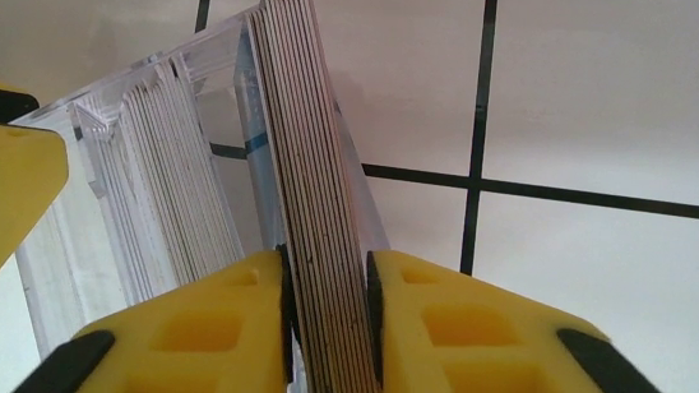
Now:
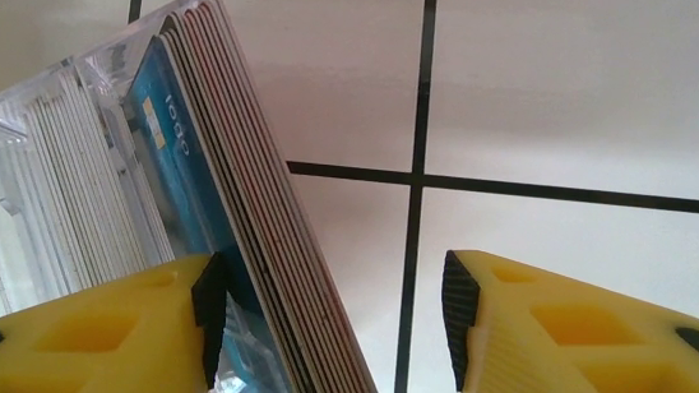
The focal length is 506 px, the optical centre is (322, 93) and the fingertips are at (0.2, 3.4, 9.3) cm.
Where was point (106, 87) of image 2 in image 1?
[199, 82]
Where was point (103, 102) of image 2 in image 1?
[196, 92]
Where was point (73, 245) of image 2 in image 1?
[167, 227]
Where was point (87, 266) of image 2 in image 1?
[180, 248]
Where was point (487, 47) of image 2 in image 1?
[544, 59]
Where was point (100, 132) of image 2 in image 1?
[194, 119]
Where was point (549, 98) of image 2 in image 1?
[600, 109]
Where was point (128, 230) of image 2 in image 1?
[218, 215]
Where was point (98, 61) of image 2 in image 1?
[189, 54]
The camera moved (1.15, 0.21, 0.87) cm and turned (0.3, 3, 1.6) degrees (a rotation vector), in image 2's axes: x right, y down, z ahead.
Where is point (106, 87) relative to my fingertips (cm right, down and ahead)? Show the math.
In image 1: (199, 82)
Lens distortion: small
Corrected for the turn = (199, 82) rotated by (-0.3, -3, -1.6) degrees = (170, 88)
Shift in x = 170 - 106 = 64 px
Pixels from centre = 170 - 322 = -152 px
Depth = (focal length × move right - pixels from centre × move ahead) / shift = (506 × 1.15 - (-152) × 0.87) / 64 = (581.9 - (-132.24)) / 64 = 714.14 / 64 = 11.2 cm
Right of the camera = (x - centre x) × depth / focal length = (106 - 322) × 11.2 / 506 = -4.8 cm
Down from the camera = (y - centre y) × depth / focal length = (87 - 93) × 11.2 / 506 = -0.1 cm
Offset = (right, down, depth) - fingertips = (-4.8, -0.1, 11.2) - (0.2, 3.4, 9.3) = (-5.0, -3.5, 1.9) cm
Is that point where the fingertips would close? no
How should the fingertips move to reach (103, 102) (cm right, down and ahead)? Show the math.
In image 1: (196, 92)
Lens distortion: small
Corrected for the turn = (196, 92) rotated by (-0.3, -3, -1.6) degrees = (168, 99)
Shift in x = 168 - 103 = 65 px
Pixels from centre = 168 - 322 = -154 px
Depth = (focal length × move right - pixels from centre × move ahead) / shift = (506 × 1.15 - (-154) × 0.87) / 65 = (581.9 - (-133.98)) / 65 = 715.88 / 65 = 11.0 cm
Right of the camera = (x - centre x) × depth / focal length = (103 - 322) × 11.0 / 506 = -4.8 cm
Down from the camera = (y - centre y) × depth / focal length = (102 - 93) × 11.0 / 506 = 0.2 cm
Offset = (right, down, depth) - fingertips = (-4.8, 0.2, 11.0) - (0.2, 3.4, 9.3) = (-5.0, -3.2, 1.7) cm
Is that point where the fingertips would close? no
